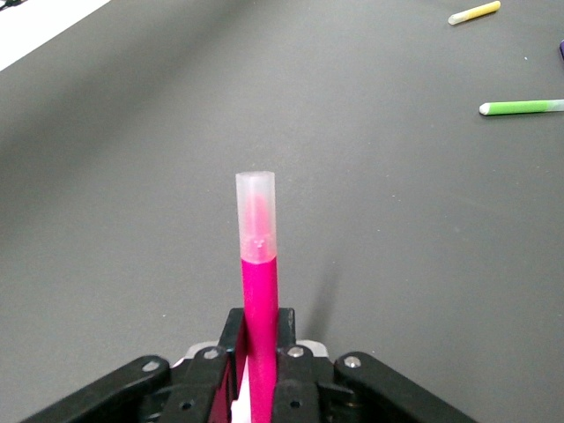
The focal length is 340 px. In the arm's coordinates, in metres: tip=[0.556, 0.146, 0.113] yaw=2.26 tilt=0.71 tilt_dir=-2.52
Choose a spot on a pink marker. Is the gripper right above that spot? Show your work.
Pink marker: pixel (256, 185)
Spot straight below the gripper: (263, 344)
Offset right in the image ~ -0.003 m
Offset up in the image ~ 0.043 m
Image right, in the arm's axes = (cos(yaw), sin(yaw)) = (cos(2.26), sin(2.26)) = (-0.636, 0.772)
Image up, in the arm's axes = (-sin(yaw), cos(yaw)) = (-0.772, -0.636)
Move = offset right * image right + offset up * image up = -0.003 * (-0.636, 0.772) + 0.043 * (-0.772, -0.636) = (-0.031, -0.030) m
Goal = tip + move = (0.556, 0.146) + (-0.031, -0.030) = (0.525, 0.116) m
Distance to move = sqrt((-0.031)**2 + (-0.030)**2) = 0.043 m
Lined up (within 0.02 m)? 0.043 >= 0.02, so no
